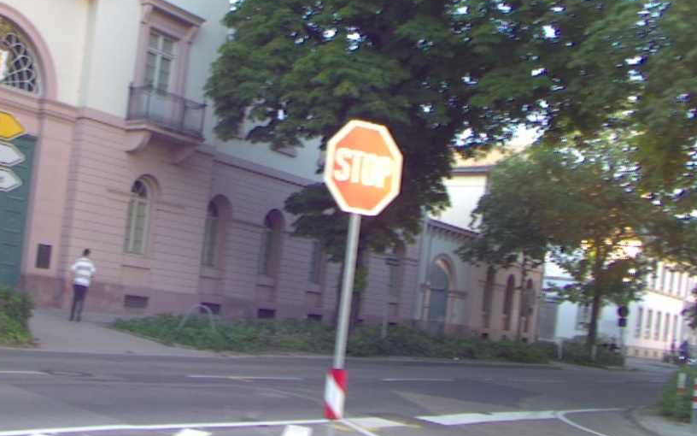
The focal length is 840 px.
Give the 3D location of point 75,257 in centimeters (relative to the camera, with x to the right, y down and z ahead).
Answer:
(-760, 103, 2269)

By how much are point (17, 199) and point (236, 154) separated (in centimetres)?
905

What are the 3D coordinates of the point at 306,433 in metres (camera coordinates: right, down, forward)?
(-0.46, 2.26, 9.18)

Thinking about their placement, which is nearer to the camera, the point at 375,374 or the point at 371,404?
the point at 371,404

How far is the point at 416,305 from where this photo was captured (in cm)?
4009

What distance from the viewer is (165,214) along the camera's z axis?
25615 millimetres

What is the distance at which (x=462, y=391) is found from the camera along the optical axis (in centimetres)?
1810

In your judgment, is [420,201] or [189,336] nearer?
[189,336]

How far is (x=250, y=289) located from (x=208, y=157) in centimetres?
535

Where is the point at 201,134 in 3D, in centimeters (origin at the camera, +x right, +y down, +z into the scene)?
(-450, -246, 2563)

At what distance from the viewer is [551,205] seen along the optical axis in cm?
3448

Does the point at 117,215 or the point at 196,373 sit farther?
the point at 117,215

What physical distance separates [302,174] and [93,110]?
10.9 meters

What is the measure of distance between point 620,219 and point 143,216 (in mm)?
23464

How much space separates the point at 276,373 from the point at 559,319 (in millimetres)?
56225

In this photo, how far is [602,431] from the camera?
1467 cm

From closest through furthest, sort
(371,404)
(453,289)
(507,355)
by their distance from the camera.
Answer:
(371,404) < (507,355) < (453,289)

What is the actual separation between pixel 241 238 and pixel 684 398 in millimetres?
16223

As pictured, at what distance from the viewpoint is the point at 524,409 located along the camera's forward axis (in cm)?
1637

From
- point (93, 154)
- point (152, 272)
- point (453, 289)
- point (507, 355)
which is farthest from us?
point (453, 289)

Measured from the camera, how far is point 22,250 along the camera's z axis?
72.4 ft

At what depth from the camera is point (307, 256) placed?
32.9 meters

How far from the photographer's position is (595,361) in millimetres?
41530
